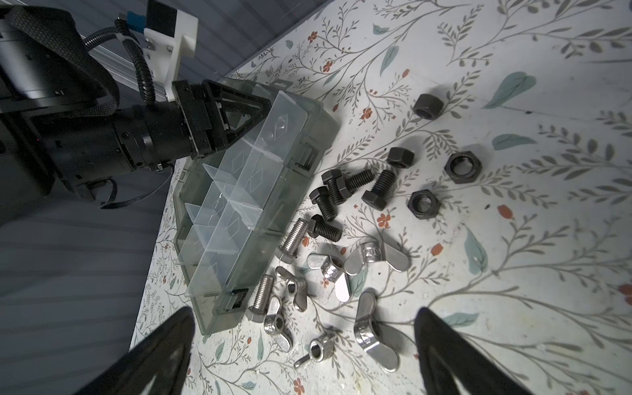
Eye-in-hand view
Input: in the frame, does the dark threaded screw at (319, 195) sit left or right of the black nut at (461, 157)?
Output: Left
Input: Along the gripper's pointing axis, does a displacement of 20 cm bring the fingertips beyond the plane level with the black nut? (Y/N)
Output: Y
